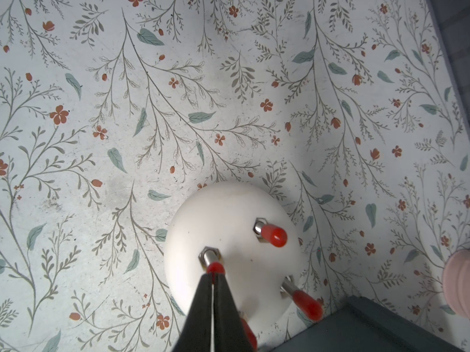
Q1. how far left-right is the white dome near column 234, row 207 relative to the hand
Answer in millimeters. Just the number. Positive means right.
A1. +14

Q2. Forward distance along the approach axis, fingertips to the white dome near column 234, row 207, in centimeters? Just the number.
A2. 6.0

